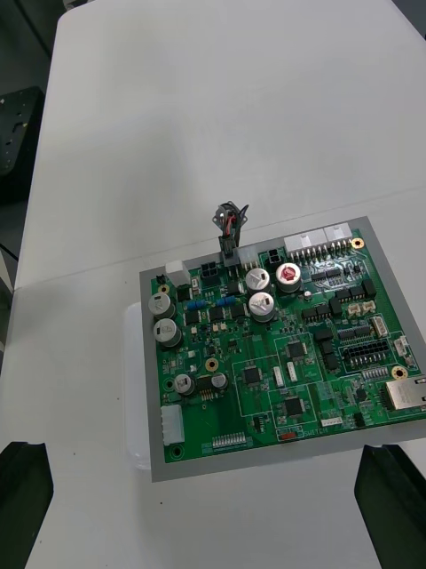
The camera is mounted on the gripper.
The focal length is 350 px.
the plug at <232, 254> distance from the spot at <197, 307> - 0.050 metres
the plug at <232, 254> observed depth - 0.274 metres
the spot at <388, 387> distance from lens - 0.210 metres
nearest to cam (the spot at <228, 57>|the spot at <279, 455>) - The spot at <279, 455>
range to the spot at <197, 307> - 0.275 metres
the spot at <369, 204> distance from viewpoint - 0.446 metres
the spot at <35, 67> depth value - 2.402 metres
